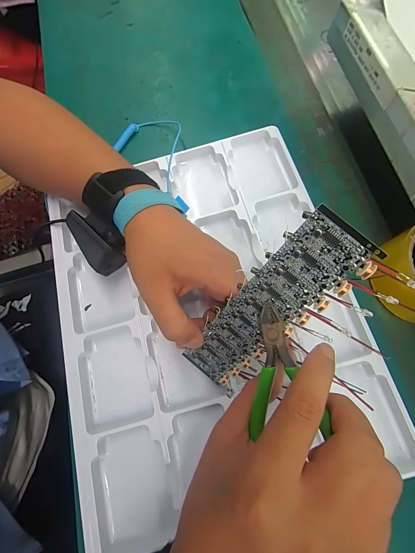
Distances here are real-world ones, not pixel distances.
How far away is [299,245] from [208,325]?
0.095 m

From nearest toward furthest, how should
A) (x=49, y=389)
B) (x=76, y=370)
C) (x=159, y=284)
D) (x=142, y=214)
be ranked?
(x=159, y=284) → (x=142, y=214) → (x=76, y=370) → (x=49, y=389)

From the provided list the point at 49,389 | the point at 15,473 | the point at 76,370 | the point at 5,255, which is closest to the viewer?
the point at 76,370

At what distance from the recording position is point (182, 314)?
0.199 meters

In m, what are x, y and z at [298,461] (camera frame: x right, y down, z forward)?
(0.042, 0.087, 0.126)

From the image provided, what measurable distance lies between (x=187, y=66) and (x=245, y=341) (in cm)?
38.5

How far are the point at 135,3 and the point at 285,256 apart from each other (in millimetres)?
520

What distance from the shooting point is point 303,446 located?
0.129 m

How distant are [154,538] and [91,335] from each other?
17.4 centimetres

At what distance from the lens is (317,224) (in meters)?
0.144

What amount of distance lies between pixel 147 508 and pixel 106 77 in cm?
50.6

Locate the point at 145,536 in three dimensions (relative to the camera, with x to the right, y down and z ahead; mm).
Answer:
(-50, 210, 217)

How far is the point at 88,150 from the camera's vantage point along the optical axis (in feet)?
0.883

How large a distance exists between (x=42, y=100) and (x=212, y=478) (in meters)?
0.378

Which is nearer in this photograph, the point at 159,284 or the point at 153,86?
the point at 159,284

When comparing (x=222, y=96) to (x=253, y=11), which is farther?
(x=253, y=11)

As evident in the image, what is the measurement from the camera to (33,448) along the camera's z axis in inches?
14.25

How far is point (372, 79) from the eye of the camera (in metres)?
0.255

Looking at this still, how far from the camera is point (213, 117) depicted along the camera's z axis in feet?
1.140

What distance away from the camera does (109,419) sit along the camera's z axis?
0.818ft

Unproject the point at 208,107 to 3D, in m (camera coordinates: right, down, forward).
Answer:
(0.002, -0.223, 0.353)

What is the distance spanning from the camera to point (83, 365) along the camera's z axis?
0.262m
